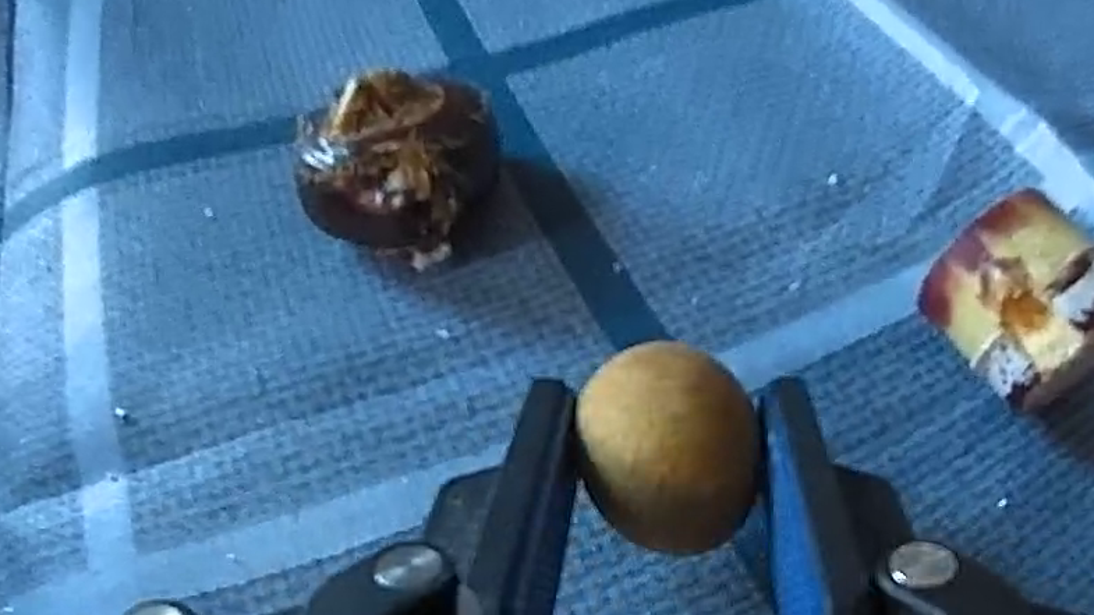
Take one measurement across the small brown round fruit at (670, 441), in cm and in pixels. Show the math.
Actual size ≈ 2.9 cm
Edge pixels: (666, 340), (676, 556)
Apparent size = √((676 − 666)² + (556 − 340)²) = 216 px
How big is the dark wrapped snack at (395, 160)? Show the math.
Actual size ≈ 3.8 cm
Edge pixels: (361, 248), (430, 74)
Apparent size = √((430 − 361)² + (248 − 74)²) = 187 px
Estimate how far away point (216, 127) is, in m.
0.19
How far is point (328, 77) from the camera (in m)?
0.21
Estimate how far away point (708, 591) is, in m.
0.12
